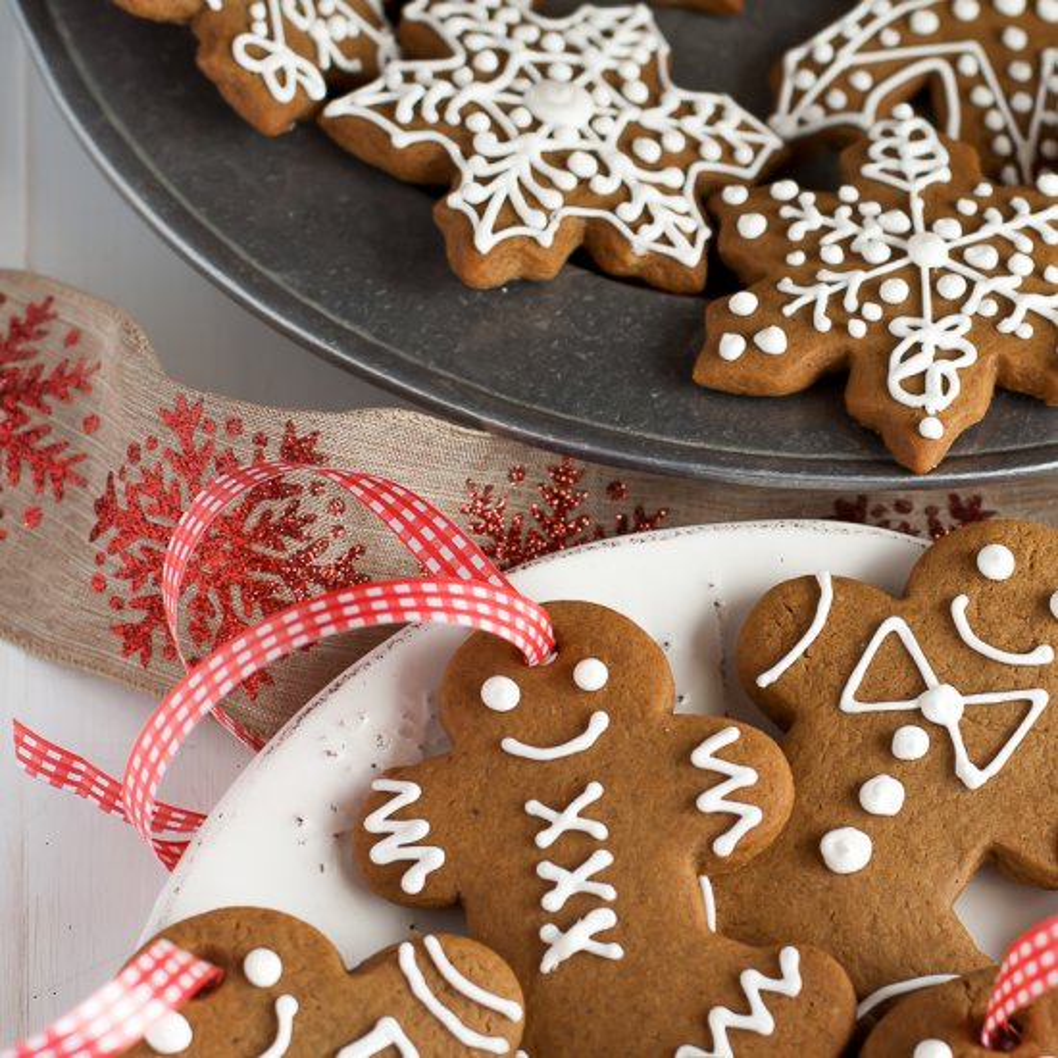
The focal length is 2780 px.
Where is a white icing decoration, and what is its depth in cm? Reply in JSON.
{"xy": [726, 789], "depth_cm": 48.9}
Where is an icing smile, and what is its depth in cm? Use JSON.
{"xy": [562, 747], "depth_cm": 49.5}
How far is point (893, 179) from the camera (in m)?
0.56
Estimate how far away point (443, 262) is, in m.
0.56
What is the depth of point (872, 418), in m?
0.54
